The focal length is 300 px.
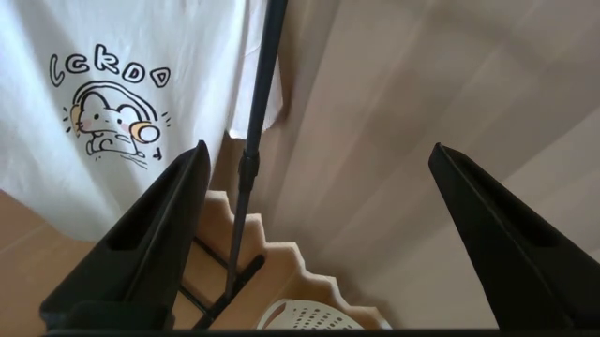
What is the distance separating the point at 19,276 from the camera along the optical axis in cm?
100.6

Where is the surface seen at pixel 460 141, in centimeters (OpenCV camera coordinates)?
(29.9, -5.0, 54.6)

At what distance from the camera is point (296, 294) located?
1150 mm

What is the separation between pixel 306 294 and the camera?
1160 mm

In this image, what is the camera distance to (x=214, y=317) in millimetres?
1033

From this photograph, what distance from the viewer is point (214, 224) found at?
1.231 metres

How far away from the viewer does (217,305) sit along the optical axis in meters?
1.056

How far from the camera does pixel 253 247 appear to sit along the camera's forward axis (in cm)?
121.5

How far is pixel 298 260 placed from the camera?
48.42 inches

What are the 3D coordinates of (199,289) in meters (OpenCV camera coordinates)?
(-0.344, 0.428, 1.074)

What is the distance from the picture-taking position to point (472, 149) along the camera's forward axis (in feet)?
1.772

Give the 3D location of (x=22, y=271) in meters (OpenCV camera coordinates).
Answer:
(-0.922, 0.347, 1.015)
